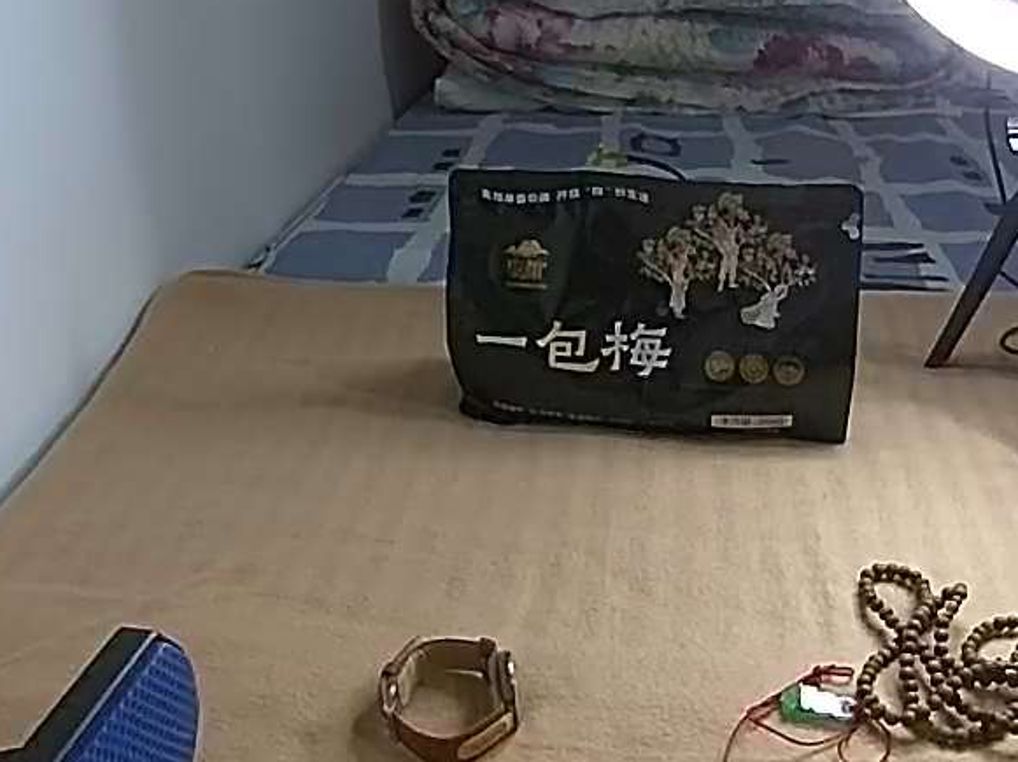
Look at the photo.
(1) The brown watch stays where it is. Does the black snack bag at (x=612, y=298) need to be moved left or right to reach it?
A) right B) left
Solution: B
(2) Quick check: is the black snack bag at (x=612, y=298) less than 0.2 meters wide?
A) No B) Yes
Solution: B
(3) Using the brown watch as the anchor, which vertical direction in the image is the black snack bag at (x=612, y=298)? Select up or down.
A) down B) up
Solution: B
